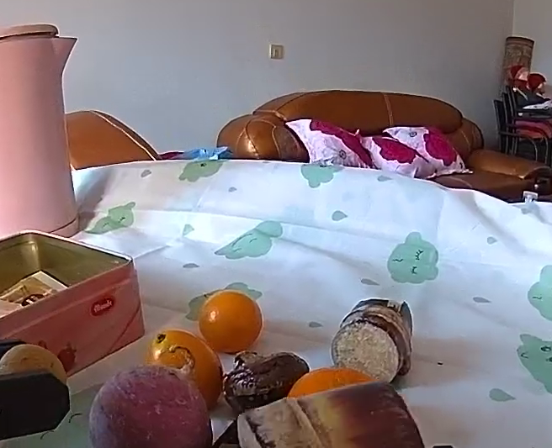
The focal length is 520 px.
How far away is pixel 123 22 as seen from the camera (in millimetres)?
2509

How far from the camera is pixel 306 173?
0.515 metres

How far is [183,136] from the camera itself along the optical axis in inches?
111.82

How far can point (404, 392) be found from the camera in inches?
9.58

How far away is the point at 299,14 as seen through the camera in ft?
10.059

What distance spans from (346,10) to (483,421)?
341.3cm

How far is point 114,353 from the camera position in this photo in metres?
0.288

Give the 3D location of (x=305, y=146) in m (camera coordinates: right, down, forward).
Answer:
(0.148, -0.402, 2.658)

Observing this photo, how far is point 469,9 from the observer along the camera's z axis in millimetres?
3849

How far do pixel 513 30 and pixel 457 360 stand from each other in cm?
481.0

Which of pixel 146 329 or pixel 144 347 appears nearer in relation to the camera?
pixel 144 347

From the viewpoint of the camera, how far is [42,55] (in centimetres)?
46.4

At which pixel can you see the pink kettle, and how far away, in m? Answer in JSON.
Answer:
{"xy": [12, 134], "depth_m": 0.461}

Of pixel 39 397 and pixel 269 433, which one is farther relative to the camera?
pixel 39 397

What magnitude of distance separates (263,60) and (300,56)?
26.9 centimetres

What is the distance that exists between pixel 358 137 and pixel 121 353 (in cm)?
260.2

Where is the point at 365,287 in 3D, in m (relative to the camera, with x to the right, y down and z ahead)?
(0.065, 0.045, 0.369)

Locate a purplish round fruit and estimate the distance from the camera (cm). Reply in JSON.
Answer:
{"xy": [151, 441], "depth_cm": 16.7}

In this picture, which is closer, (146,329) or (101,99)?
(146,329)
